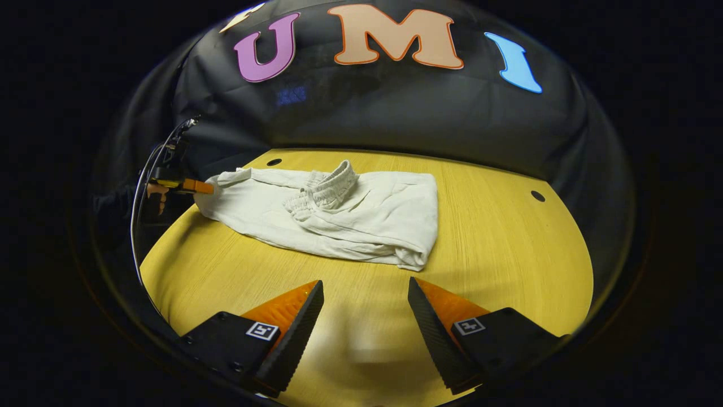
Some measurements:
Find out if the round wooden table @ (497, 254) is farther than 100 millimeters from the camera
Yes.

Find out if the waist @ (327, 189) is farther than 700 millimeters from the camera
No.

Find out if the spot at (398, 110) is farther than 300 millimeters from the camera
Yes.

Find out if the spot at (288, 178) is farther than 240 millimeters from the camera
Yes.

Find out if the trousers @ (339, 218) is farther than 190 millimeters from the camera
Yes.

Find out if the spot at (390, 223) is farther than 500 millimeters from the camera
No.

